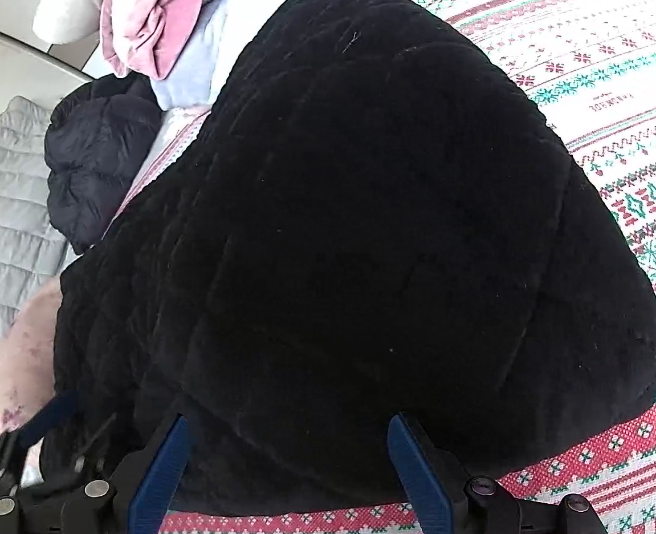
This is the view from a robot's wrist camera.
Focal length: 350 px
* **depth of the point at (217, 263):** 153 millimeters
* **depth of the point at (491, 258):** 96 millimeters
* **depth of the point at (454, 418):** 96 millimeters
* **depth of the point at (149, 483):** 65 millimeters
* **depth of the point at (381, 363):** 109 millimeters
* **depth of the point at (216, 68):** 390 millimeters
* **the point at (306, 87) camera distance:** 149 millimeters
